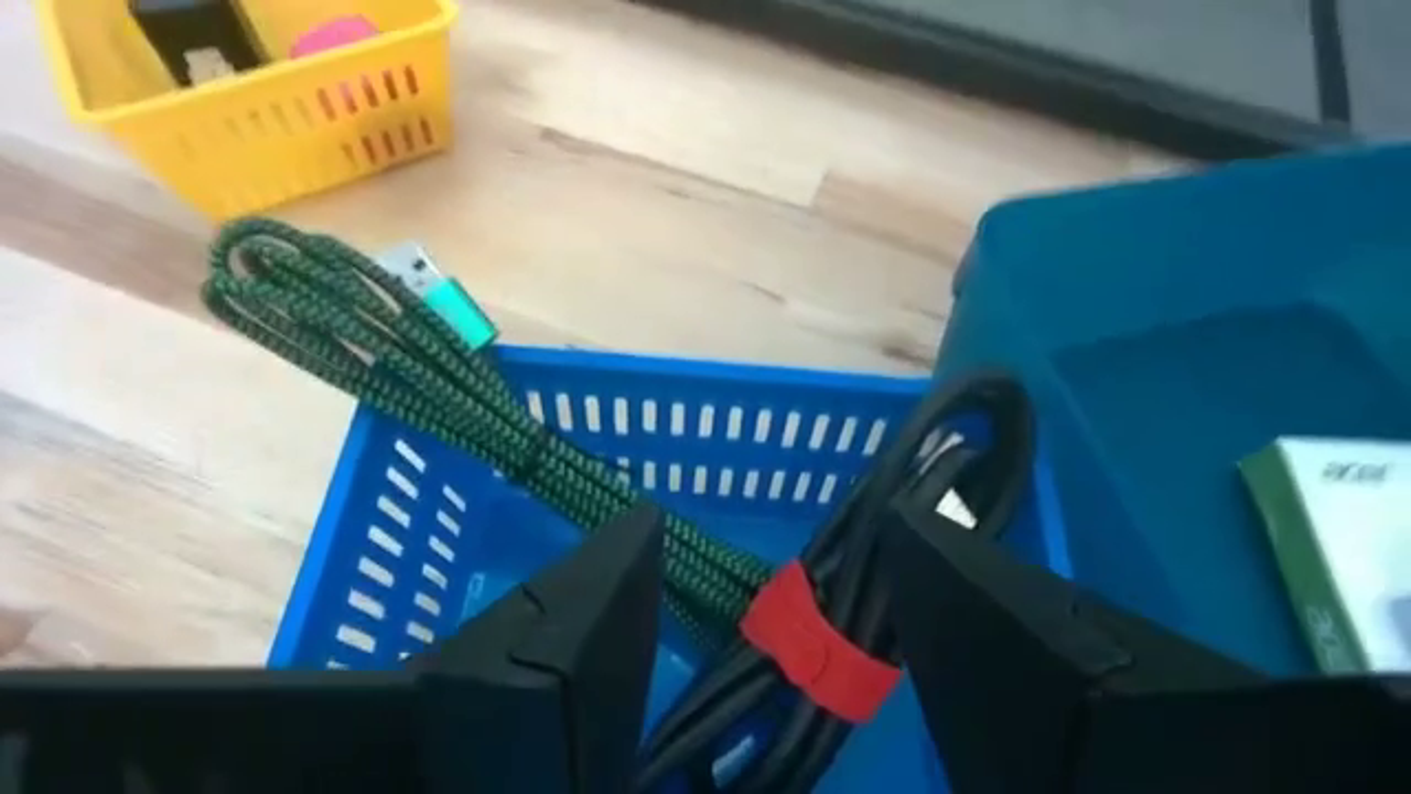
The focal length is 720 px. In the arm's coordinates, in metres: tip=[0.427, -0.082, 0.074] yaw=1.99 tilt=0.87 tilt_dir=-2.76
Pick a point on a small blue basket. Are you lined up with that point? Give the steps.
Small blue basket: at (442, 550)
Spot straight below the gripper: (742, 607)
Error right in the picture ≈ -0.075 m
Error up in the picture ≈ 0.018 m
Picture right, in the arm's axes = (cos(yaw), sin(yaw)) = (cos(1.99), sin(1.99)) = (-0.407, 0.913)
Picture up, in the arm's axes = (-sin(yaw), cos(yaw)) = (-0.913, -0.407)
Move = error right * picture right + error up * picture up = -0.075 * (-0.407, 0.913) + 0.018 * (-0.913, -0.407) = (0.014, -0.076) m
New position = tip + move = (0.427, -0.082) + (0.014, -0.076) = (0.441, -0.158) m
Length of the move = sqrt(0.014^2 + (-0.076)^2) = 0.077 m
Lined up (within 0.02 m)? 0.077 >= 0.02, so no
